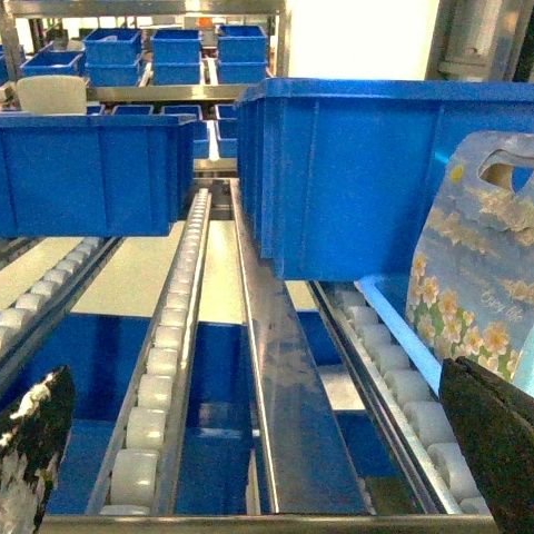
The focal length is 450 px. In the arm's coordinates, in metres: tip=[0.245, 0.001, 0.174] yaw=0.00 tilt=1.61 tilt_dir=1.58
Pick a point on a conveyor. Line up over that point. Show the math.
Conveyor: at (46, 319)
Spot straight below the gripper: below the picture
Error right in the picture ≈ -0.189 m
Error up in the picture ≈ 0.302 m
Picture right, in the arm's axes = (cos(yaw), sin(yaw)) = (cos(0.00), sin(0.00)) = (1.000, 0.000)
Picture up, in the arm's axes = (-sin(yaw), cos(yaw)) = (0.000, 1.000)
Move = error right × picture right + error up × picture up = -0.189 × (1.000, 0.000) + 0.302 × (0.000, 1.000) = (-0.189, 0.302) m
Target = tip + move = (0.245, 0.001) + (-0.189, 0.302) = (0.056, 0.303) m
Length of the move = √((-0.189)² + 0.302²) = 0.356 m
Lined up to begin with (within 0.02 m)? 0.356 ≥ 0.02, so no
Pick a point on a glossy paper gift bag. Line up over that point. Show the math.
Glossy paper gift bag: at (487, 294)
Spot straight below the gripper: below the picture
Error right in the picture ≈ 0.140 m
Error up in the picture ≈ 0.139 m
Picture right, in the arm's axes = (cos(yaw), sin(yaw)) = (cos(0.00), sin(0.00)) = (1.000, 0.000)
Picture up, in the arm's axes = (-sin(yaw), cos(yaw)) = (0.000, 1.000)
Move = error right × picture right + error up × picture up = 0.140 × (1.000, 0.000) + 0.139 × (0.000, 1.000) = (0.140, 0.139) m
Target = tip + move = (0.245, 0.001) + (0.140, 0.139) = (0.385, 0.140) m
Length of the move = √(0.140² + 0.139²) = 0.197 m
Lined up to begin with (within 0.02 m)? 0.197 ≥ 0.02, so no
